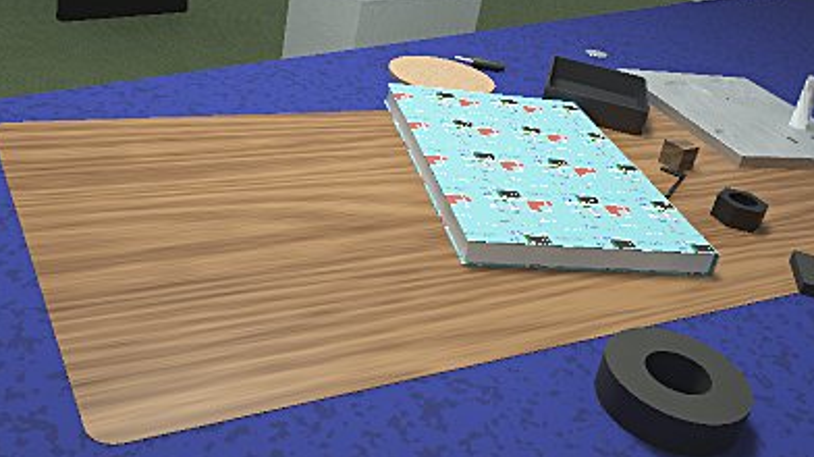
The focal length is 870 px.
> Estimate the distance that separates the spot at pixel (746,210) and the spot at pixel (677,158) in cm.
9.2 cm
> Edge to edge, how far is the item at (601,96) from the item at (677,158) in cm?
4.3 cm
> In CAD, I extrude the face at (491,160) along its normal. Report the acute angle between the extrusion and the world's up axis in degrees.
0 degrees
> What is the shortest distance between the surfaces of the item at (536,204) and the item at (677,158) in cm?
4.9 cm
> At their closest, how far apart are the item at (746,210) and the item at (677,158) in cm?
5.7 cm
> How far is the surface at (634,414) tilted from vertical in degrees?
0 degrees
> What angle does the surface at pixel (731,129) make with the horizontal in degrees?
2 degrees
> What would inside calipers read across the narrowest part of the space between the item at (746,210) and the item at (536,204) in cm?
4.7 cm
